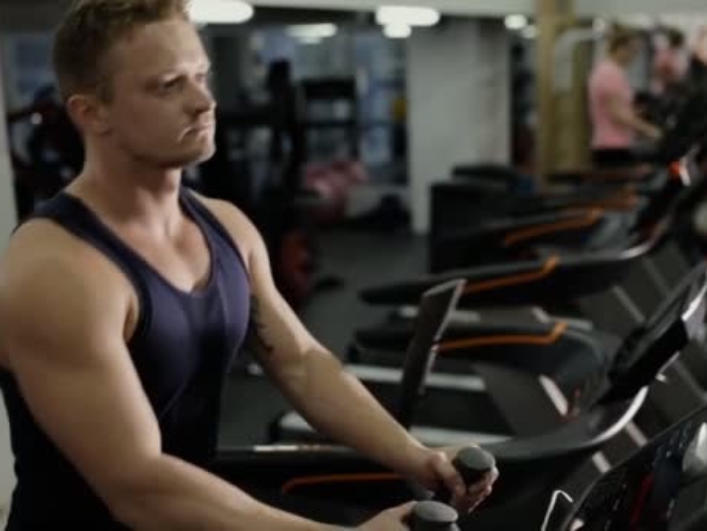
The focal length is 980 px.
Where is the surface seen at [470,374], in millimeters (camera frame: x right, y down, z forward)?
(403, 376, 3374)

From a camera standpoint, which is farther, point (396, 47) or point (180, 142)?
point (396, 47)

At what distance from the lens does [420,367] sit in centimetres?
199

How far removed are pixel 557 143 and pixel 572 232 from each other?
2461mm

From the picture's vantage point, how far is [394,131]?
32.3 feet

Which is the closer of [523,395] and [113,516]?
[113,516]

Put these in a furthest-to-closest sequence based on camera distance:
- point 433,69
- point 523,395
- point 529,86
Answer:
point 529,86, point 433,69, point 523,395

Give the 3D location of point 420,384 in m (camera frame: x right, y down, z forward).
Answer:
(0.14, 0.25, 2.03)

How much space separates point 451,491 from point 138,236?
24.3 inches

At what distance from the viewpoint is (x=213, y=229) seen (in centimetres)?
159

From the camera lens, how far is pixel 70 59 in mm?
1366

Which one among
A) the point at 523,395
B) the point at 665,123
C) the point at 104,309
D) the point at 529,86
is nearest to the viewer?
the point at 104,309

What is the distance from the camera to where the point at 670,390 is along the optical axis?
309cm

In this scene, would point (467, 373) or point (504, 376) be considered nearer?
point (504, 376)

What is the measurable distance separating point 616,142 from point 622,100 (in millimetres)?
312

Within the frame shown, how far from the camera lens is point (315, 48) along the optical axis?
10.5 metres

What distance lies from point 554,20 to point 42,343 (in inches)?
194

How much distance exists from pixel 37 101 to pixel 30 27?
1040mm

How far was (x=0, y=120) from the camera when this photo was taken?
2301mm

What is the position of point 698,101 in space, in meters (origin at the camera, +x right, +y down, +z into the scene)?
(1.57, -0.74, 4.45)

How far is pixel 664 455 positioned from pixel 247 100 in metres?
7.59

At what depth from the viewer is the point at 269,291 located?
170cm

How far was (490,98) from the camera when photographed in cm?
702
